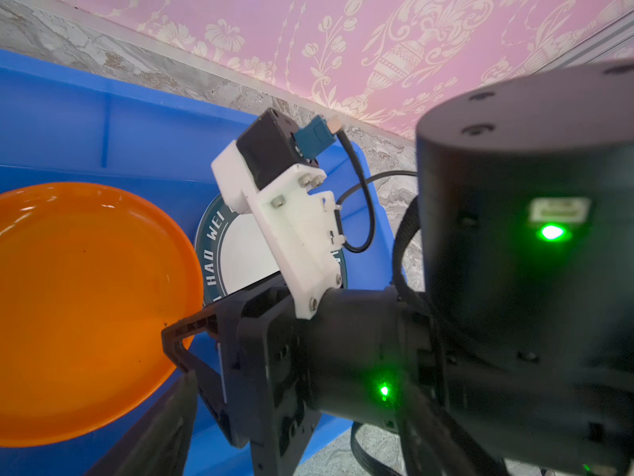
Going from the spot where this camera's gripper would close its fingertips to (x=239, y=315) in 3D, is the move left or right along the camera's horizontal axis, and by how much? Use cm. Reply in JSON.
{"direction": "left", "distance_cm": 2.4}

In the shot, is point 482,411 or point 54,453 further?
point 54,453

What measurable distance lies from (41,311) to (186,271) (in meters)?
0.089

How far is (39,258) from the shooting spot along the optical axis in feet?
0.523

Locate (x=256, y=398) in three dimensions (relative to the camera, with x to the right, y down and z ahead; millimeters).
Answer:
(-23, 56, 100)

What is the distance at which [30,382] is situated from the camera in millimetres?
140

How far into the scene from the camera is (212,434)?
0.197m

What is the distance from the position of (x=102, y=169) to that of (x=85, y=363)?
145 mm

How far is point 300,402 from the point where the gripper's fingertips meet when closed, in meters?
0.029

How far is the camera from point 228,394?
10.5cm

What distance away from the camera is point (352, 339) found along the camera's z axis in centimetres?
11.2

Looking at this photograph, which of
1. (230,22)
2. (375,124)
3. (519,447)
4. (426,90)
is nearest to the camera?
(519,447)

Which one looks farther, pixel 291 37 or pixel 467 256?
pixel 291 37

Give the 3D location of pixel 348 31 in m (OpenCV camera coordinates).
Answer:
(0.044, -0.279, 0.387)

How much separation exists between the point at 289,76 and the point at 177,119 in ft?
0.969

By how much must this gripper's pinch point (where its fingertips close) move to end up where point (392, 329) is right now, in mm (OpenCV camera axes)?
(38, -16, 14)

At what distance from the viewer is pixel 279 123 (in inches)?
4.73

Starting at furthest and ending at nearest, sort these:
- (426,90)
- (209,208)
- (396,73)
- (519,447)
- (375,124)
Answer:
(375,124), (426,90), (396,73), (209,208), (519,447)

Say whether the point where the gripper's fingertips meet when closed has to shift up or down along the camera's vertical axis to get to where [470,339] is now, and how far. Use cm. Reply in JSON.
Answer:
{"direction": "up", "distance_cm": 2.2}

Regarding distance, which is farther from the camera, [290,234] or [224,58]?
[224,58]

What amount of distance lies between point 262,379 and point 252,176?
0.080 metres

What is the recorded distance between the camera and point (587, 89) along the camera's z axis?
0.067m

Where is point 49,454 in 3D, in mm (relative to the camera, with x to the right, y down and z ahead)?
(-168, 127, 156)

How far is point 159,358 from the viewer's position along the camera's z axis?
0.596 ft

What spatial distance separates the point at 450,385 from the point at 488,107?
0.271 ft

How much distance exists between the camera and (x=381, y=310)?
0.376ft

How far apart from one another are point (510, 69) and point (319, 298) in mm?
674
